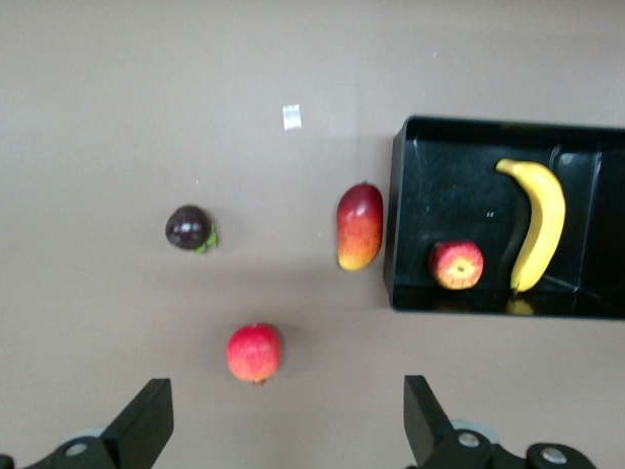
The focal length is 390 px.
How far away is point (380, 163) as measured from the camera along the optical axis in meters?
0.560

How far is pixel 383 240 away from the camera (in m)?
0.574

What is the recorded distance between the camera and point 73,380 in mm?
605

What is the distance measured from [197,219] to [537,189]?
1.524ft

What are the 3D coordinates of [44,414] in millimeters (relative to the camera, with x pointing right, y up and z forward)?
(-422, -284, 613)

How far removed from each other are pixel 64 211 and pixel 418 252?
1.705 feet

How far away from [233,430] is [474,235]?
481mm

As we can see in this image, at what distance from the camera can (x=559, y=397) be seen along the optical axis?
615mm

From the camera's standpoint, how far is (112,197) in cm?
56.3

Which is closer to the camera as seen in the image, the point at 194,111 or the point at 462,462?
the point at 462,462

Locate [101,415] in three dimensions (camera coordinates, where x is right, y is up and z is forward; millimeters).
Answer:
(-332, -286, 614)

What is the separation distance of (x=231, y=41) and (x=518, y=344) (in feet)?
2.021

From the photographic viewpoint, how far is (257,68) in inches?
21.18

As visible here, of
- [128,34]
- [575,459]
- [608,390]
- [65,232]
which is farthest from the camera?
[608,390]

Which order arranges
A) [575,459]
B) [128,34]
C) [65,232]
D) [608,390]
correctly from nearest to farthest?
[575,459] → [128,34] → [65,232] → [608,390]

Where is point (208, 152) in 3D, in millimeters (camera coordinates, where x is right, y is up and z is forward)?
(-147, 115, 554)

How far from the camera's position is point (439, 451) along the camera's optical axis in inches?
3.99

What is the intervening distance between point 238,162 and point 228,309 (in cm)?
21.8

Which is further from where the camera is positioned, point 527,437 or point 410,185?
point 527,437

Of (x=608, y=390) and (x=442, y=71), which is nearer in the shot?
(x=442, y=71)

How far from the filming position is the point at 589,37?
0.537 meters

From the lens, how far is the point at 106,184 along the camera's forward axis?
0.561 meters

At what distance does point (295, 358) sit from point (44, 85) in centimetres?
52.7
